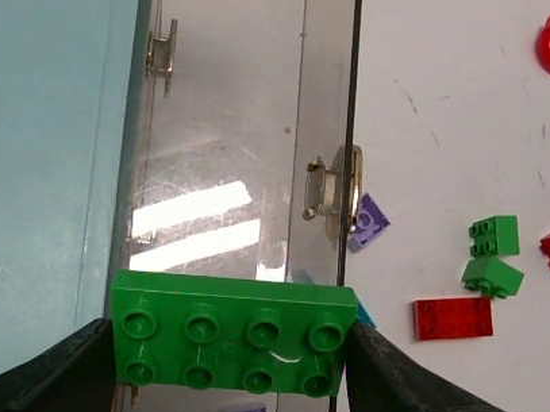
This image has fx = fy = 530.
When packing items in order from the camera's right side to its left side, would the gripper be packed before the small green brick at (487, 276)?
=> no
Viewing the camera frame correctly, on which side of the gripper is the small green brick at (487, 276), left or right?
=> right
Someone ordered these by distance from the lens, farthest first: the small green brick at (487, 276), then the green lego at (199, 332). Is that wrong or correct?
=> correct
From the camera's viewpoint, would 'go left of the green lego at (199, 332)' be a good hint for finding the red lego at (447, 316)?
=> no
Suppose the red lego at (447, 316) is pushed on its right side, camera view. Does it slide toward the green lego at (199, 332)?
=> yes
